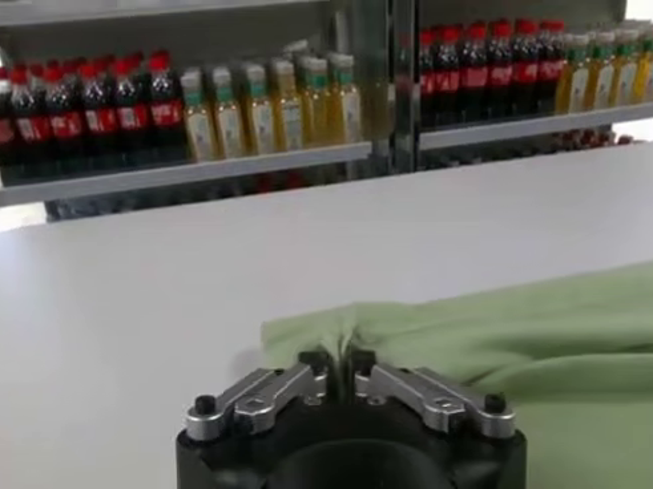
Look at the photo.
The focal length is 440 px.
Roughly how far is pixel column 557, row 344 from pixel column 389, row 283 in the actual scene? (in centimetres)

12.4

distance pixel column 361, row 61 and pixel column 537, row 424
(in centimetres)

100.1

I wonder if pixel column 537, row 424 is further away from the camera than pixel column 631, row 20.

no

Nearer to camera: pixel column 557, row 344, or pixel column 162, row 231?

pixel column 557, row 344

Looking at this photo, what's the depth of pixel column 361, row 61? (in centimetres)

107.2

